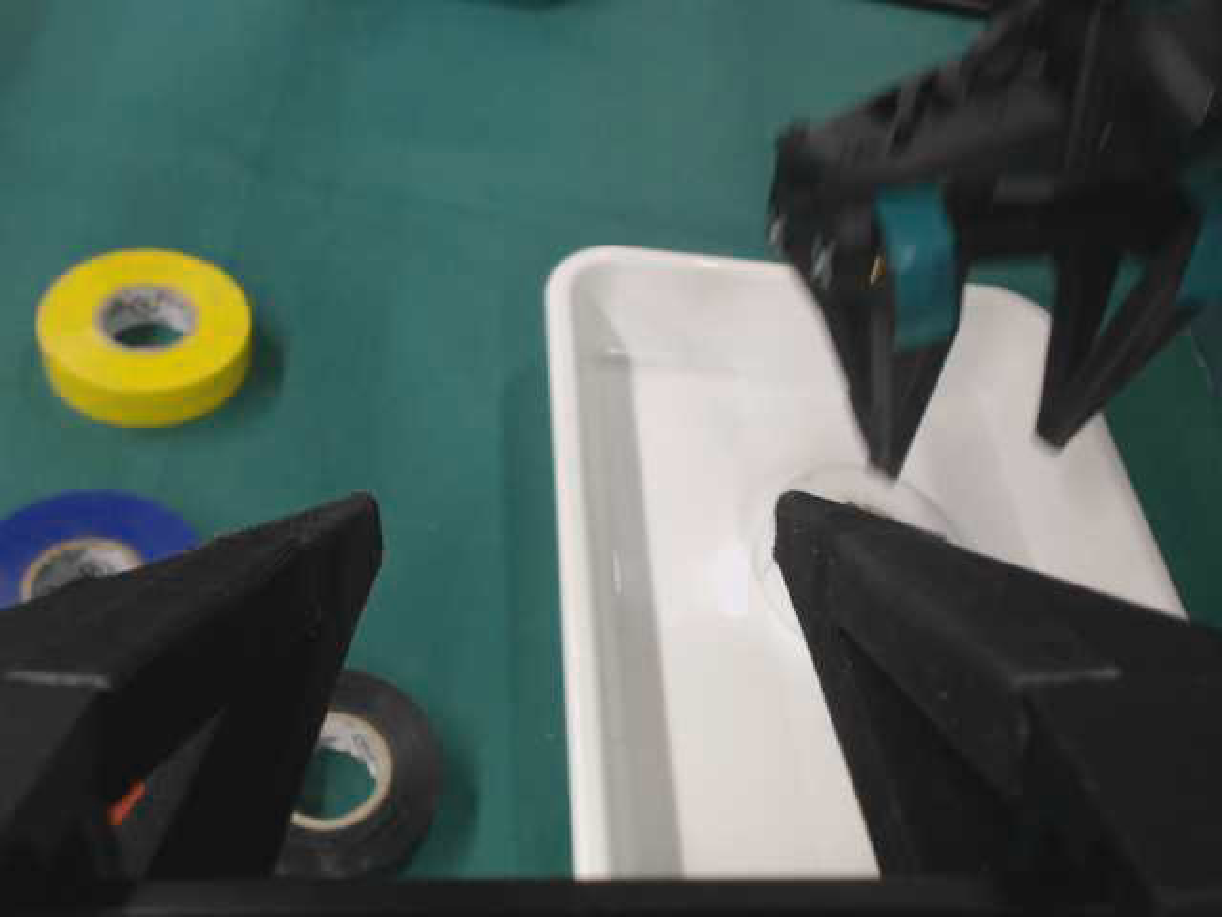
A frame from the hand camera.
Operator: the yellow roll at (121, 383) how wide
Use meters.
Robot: Maybe 0.07 meters.
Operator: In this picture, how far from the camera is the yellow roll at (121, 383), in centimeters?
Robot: Approximately 43 centimeters.
